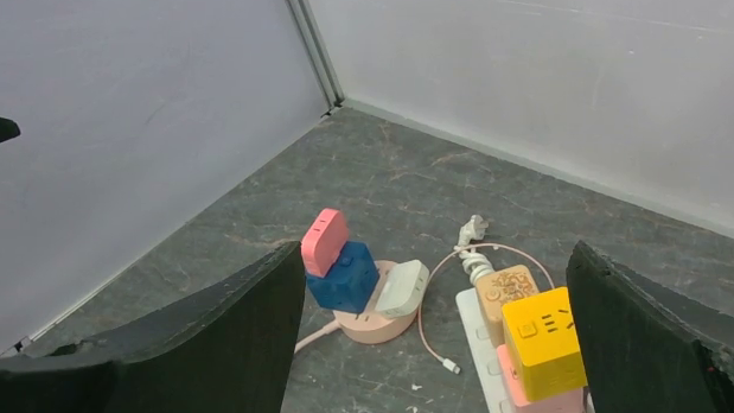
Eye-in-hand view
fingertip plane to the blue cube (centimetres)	18.9
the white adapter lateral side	left
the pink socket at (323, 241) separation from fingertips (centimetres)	40.5
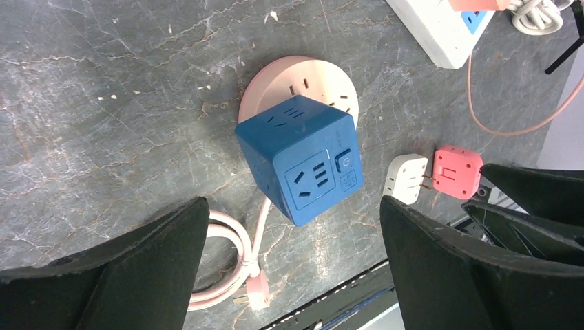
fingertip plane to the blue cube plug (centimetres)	3.9
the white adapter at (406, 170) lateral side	right
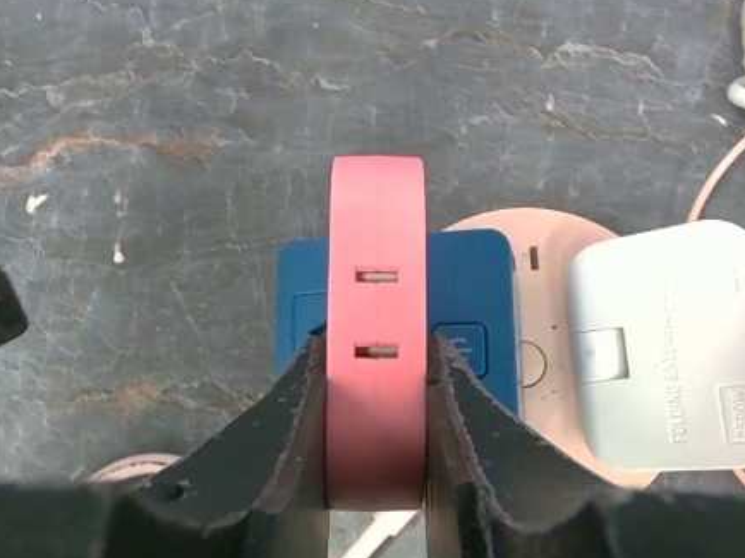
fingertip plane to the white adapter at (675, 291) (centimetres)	3.7
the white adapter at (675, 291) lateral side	right
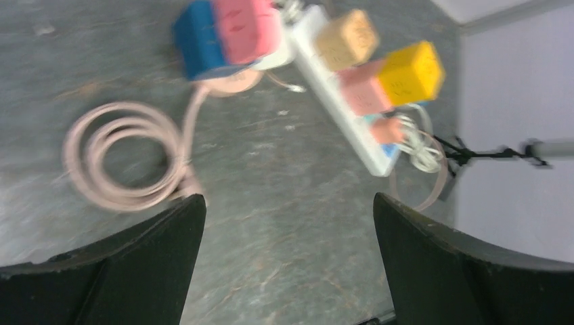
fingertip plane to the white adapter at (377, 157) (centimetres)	25.2
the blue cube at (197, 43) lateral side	left
